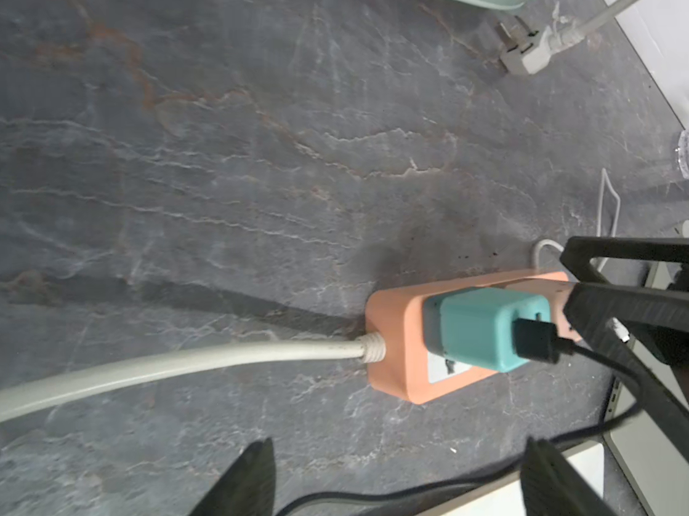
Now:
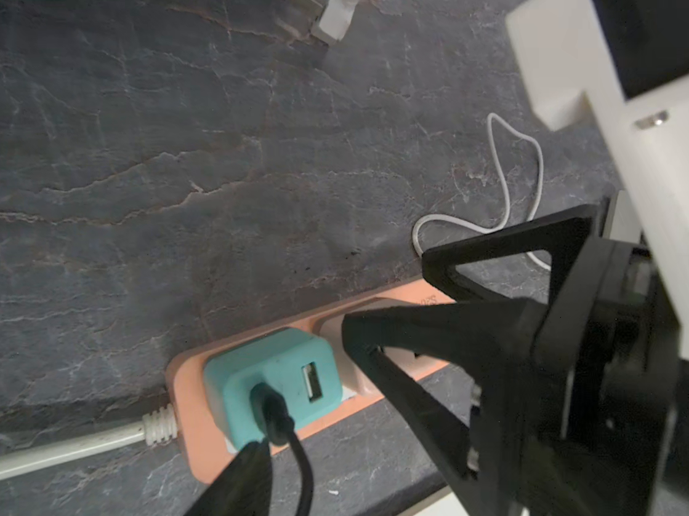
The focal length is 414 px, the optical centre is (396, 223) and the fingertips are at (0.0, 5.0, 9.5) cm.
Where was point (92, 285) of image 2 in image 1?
[341, 224]
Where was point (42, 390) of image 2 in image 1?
[299, 302]
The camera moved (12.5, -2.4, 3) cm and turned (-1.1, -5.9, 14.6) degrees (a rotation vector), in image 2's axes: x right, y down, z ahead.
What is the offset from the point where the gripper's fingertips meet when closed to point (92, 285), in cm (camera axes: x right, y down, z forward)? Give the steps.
Match in image 1: (341, 224)
Lens distortion: small
Without the rotation = (341, 224) rotated by (1.1, 5.9, -14.6) degrees = (385, 224)
Disparity in x = 385 - 92 = 293 px
Pixels from centre = 385 - 396 = -11 px
Depth = (focal length * move right - pixels from centre * move ahead) / disparity = (414 * 12.5 - (-11) * 3) / 293 = (5175 - (-33)) / 293 = 5208 / 293 = 17.8 cm
Right of the camera ≈ -13.1 cm
Down from the camera ≈ 2.5 cm
From the fingertips = (right, down, depth) - fingertips = (-13.1, 2.5, 17.8) - (0.0, 5.0, 9.5) = (-13.1, -2.5, 8.3) cm
If I closed now, would that point be between the fingertips? no
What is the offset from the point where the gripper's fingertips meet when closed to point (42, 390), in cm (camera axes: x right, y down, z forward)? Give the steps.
Match in image 1: (299, 302)
Lens distortion: small
Without the rotation = (299, 302) rotated by (1.1, 5.9, -14.6) degrees = (364, 309)
Disparity in x = 364 - 42 = 322 px
Pixels from centre = 364 - 396 = -32 px
Depth = (focal length * move right - pixels from centre * move ahead) / disparity = (414 * 12.5 - (-32) * 3) / 322 = (5175 - (-96)) / 322 = 5271 / 322 = 16.4 cm
Right of the camera ≈ -14.1 cm
Down from the camera ≈ 6.2 cm
From the fingertips = (right, down, depth) - fingertips = (-14.1, 6.2, 16.4) - (0.0, 5.0, 9.5) = (-14.1, 1.2, 6.9) cm
If I closed now, would that point be between the fingertips? no
